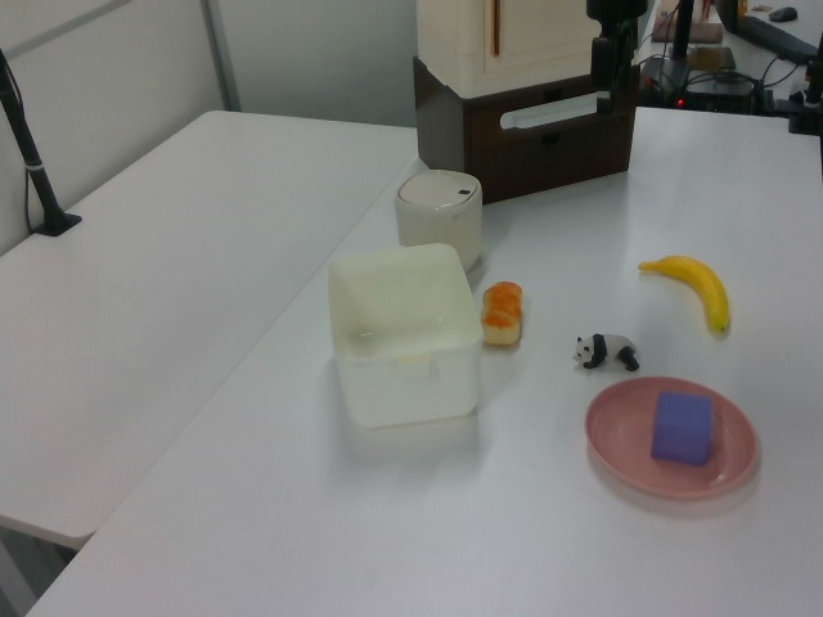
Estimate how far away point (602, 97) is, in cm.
99.9
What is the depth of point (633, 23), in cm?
103.4
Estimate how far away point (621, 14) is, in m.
0.950
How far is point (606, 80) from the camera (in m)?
0.970
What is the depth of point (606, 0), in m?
0.946
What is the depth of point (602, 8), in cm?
95.3
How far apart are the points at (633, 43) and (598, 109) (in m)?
0.102
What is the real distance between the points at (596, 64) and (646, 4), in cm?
9.5
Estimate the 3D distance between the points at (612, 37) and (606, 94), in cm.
6.8
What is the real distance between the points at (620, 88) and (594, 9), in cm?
14.9
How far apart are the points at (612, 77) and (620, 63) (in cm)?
2.4
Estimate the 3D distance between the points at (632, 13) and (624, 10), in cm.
1.1
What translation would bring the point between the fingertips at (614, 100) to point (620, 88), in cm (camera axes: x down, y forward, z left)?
-2.6, 3.0, -1.7
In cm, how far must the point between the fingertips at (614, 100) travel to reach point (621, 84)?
4.4
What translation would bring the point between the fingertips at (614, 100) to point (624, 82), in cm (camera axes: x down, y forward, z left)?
-3.1, 2.4, -2.0
